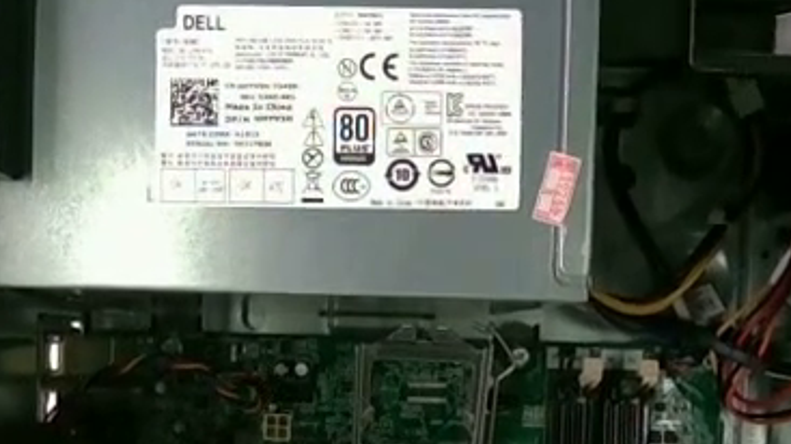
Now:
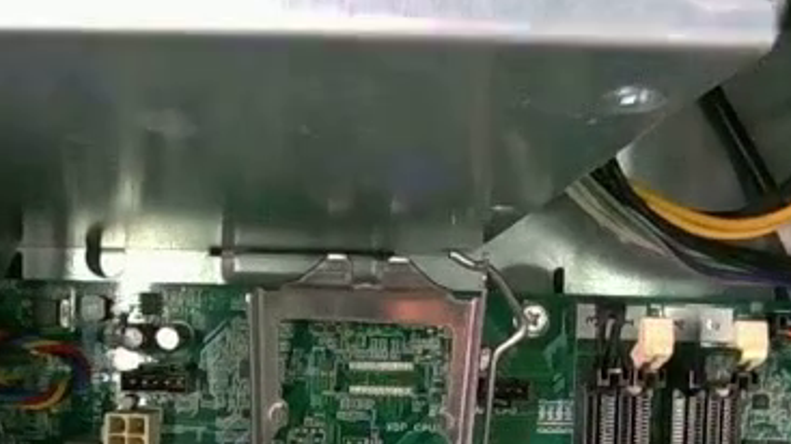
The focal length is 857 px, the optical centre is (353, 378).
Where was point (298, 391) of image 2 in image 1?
[377, 400]
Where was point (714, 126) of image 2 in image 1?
[632, 232]
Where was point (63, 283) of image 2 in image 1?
[232, 334]
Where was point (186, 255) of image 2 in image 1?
[303, 315]
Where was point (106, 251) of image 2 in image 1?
[252, 311]
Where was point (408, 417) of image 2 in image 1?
[443, 416]
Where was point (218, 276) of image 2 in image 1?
[326, 329]
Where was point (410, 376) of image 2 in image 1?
[445, 390]
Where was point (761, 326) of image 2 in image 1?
[655, 363]
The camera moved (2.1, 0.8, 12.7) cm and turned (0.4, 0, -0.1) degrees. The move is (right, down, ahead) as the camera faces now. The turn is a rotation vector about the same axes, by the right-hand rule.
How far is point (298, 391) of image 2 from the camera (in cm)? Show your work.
Same point in image 1: (377, 400)
Lens distortion: small
With the camera's turn undone = (377, 400) rotated by (-0.4, 0, 0.1) degrees = (377, 406)
Disparity in x = 377 - 298 = 79 px
Pixels from centre = 377 - 353 = 24 px
Depth = (focal length * move right - pixels from centre * move ahead) / disparity = (857 * 2.1 - 24 * 12.7) / 79 = (1799.7 - 304.8) / 79 = 1494.9 / 79 = 18.9 cm
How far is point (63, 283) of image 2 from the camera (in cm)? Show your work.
Same point in image 1: (232, 334)
Lens distortion: small
With the camera's turn undone = (232, 334) rotated by (-0.4, 0, 0.1) degrees = (232, 340)
Disparity in x = 232 - 63 = 169 px
Pixels from centre = 232 - 353 = -121 px
Depth = (focal length * move right - pixels from centre * move ahead) / disparity = (857 * 2.1 - (-121) * 12.7) / 169 = (1799.7 - (-1536.7)) / 169 = 3336.4 / 169 = 19.7 cm
